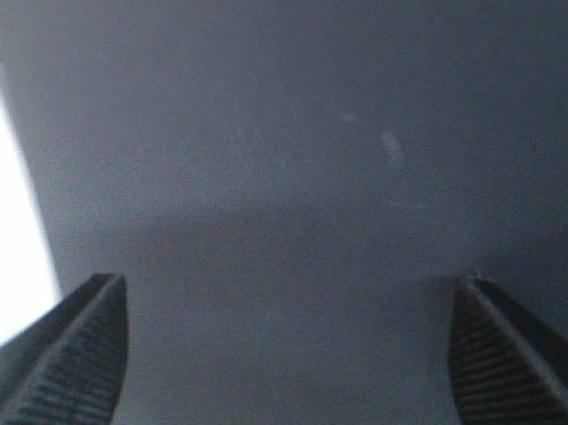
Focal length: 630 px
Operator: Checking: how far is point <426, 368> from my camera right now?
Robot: 0.139 meters
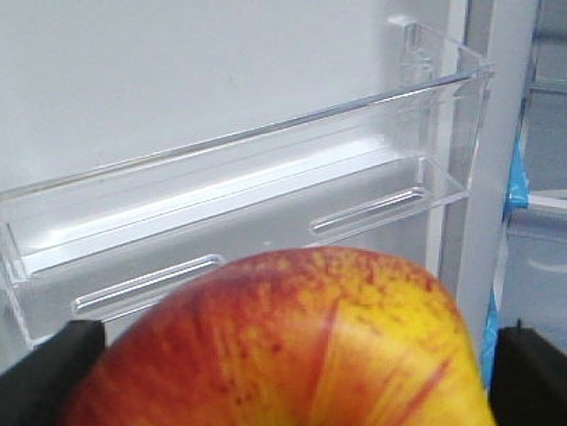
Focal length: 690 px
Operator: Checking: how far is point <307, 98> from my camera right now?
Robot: 0.422 meters
